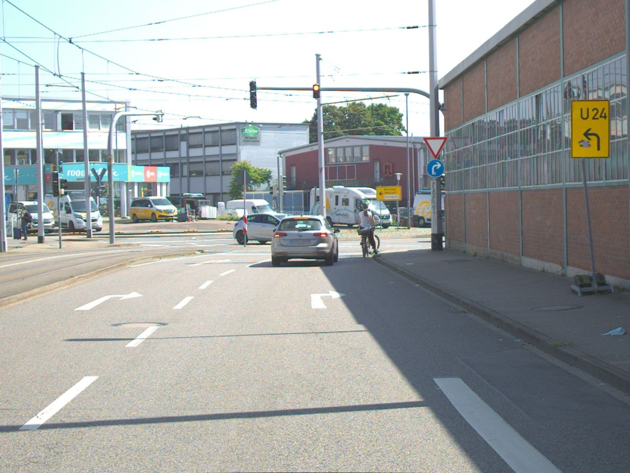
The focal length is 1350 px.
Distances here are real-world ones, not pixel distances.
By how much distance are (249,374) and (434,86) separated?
105 feet

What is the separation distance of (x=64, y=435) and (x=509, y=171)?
2584cm

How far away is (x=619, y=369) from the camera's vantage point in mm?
12293

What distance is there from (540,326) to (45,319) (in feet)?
24.2

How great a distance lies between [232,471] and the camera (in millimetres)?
8063

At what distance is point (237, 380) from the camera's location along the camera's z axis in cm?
1249

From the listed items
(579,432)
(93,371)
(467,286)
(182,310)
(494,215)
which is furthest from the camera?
(494,215)

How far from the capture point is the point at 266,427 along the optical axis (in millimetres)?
9817

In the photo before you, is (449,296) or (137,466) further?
(449,296)

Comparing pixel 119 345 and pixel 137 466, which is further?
pixel 119 345

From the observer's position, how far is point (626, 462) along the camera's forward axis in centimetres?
830

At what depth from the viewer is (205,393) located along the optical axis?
1153 cm

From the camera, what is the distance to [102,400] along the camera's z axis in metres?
11.2

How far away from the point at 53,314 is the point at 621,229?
9.30 metres

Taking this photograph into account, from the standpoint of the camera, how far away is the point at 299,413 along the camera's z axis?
10.4 meters

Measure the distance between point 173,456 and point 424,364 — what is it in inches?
223

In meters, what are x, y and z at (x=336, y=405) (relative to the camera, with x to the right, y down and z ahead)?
(0.17, 1.34, 10.80)

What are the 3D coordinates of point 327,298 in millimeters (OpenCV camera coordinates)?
(226, 1114, 24298)

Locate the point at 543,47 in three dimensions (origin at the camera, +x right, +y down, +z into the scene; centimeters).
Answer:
(491, -405, 2905)

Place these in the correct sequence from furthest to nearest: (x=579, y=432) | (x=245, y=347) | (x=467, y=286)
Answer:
(x=467, y=286) → (x=245, y=347) → (x=579, y=432)

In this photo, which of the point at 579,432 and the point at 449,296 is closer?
the point at 579,432

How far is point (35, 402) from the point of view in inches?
432

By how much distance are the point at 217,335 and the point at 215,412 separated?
6695 millimetres
